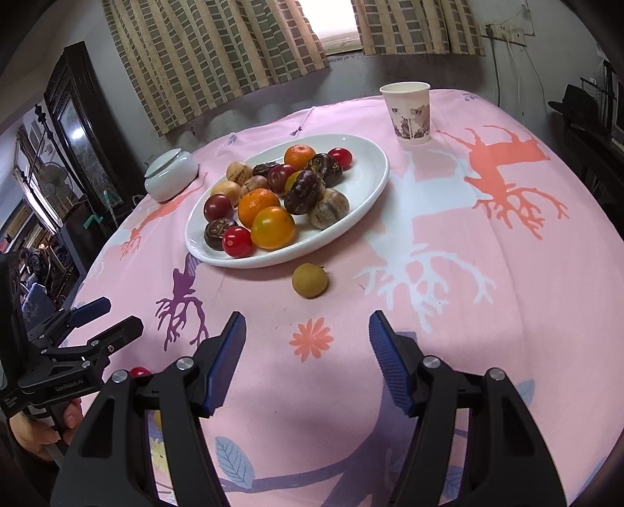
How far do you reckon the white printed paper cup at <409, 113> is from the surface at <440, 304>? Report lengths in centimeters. Straight line: 24.8 cm.
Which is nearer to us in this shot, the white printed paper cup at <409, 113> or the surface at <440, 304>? The surface at <440, 304> is closer to the camera.
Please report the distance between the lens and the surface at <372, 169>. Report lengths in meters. Looks like 0.254 m.
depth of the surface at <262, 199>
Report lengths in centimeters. It's about 23.4 cm away.
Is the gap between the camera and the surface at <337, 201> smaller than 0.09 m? no
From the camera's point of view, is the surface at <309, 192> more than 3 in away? yes
